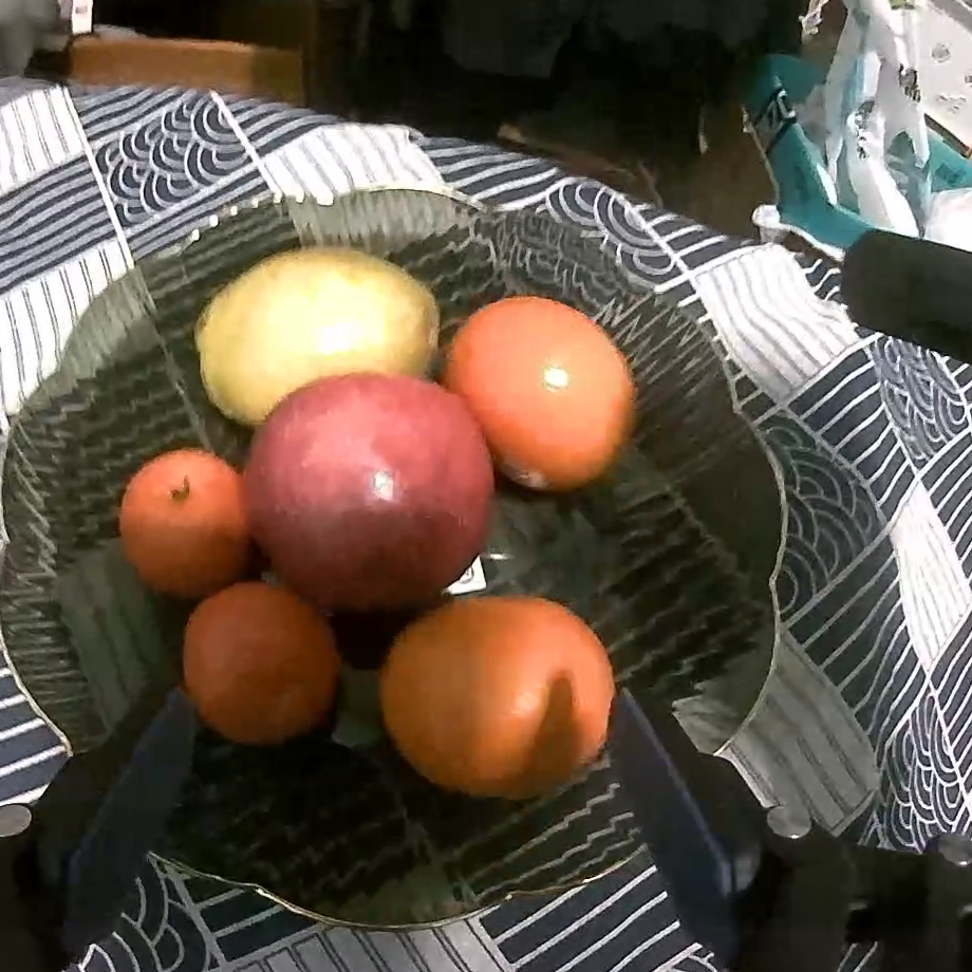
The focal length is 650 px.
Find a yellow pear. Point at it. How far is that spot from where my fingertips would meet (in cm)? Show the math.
Where the fingertips would meet: at (395, 683), depth ~ 13.1 cm
Yellow pear: at (318, 330), depth ~ 18.7 cm
Forward = object depth - fingertip depth = 18.7 - 13.1 = 5.6 cm
Right of the fingertips ~ -2.3 cm
Down from the fingertips ~ -9.0 cm
Straight-line distance = sqrt(forward**2 + right**2 + down**2) = sqrt(5.6**2 + (-2.3)**2 + (-9.0)**2) = 10.8 cm
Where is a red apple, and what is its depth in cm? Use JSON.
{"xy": [370, 490], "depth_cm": 15.9}
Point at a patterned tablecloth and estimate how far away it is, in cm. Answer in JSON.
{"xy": [63, 192], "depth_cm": 26.8}
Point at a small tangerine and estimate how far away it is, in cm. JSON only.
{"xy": [181, 524], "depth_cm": 18.1}
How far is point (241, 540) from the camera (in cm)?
18.7
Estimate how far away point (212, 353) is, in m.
0.198
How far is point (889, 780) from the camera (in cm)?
18.2
